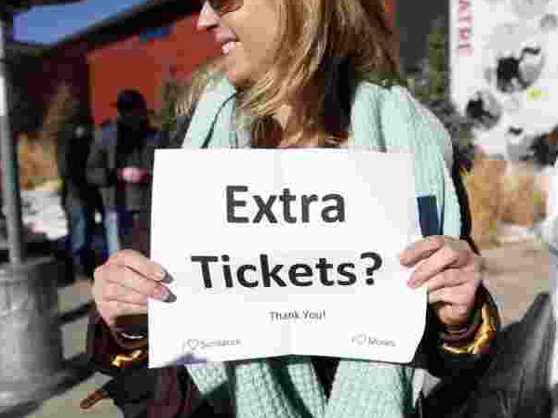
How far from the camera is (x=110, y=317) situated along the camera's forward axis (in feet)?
3.74

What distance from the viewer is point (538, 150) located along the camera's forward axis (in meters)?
13.6

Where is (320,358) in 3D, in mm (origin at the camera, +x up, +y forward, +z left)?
(-332, 1277, -95)

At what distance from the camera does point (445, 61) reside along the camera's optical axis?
1376 cm

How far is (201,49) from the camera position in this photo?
23350 mm

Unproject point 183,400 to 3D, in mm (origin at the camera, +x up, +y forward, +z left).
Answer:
(-403, 1243, 197)

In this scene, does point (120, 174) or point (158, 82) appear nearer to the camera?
point (120, 174)

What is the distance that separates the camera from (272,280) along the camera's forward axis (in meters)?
1.12

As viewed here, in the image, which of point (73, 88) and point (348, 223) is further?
point (73, 88)

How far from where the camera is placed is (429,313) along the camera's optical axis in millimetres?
1198

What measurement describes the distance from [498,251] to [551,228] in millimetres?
6106

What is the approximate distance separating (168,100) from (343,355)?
1738cm

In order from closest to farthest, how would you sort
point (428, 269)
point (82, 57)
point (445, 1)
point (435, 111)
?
1. point (428, 269)
2. point (435, 111)
3. point (445, 1)
4. point (82, 57)

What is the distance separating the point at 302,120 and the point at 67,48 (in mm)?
33570

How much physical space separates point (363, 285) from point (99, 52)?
32.0m

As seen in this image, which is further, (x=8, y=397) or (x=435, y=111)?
(x=435, y=111)

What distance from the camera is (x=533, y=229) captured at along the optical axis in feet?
30.6

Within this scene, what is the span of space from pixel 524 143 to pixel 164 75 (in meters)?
16.2

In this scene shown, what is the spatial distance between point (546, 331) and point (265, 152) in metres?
0.95

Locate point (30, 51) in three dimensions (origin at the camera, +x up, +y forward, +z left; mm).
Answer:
(2044, 7572, 3181)

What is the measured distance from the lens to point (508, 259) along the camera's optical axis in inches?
294

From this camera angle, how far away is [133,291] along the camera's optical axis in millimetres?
1105

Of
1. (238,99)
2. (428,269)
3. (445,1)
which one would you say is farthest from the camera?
(445,1)
